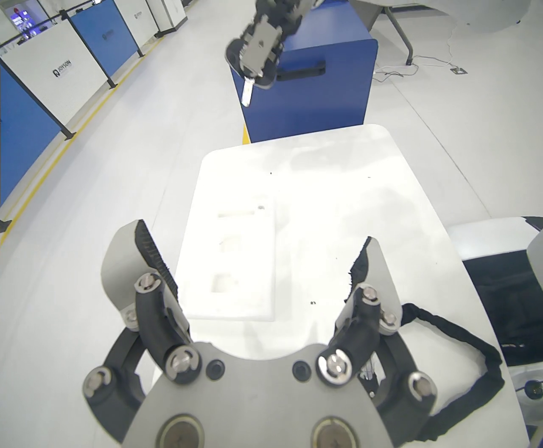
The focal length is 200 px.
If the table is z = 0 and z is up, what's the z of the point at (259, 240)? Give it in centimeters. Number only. 3.3
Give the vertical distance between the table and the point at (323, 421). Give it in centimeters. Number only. 33.9
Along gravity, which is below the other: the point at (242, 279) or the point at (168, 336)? point at (242, 279)
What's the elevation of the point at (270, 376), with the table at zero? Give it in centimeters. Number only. 33.8
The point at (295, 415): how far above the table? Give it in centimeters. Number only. 34.0
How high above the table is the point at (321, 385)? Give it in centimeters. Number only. 33.5
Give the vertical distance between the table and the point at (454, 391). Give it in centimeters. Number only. 0.0
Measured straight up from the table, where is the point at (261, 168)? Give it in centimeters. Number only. 0.0
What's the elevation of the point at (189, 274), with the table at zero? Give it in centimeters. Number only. 3.1
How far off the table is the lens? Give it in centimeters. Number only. 40.7
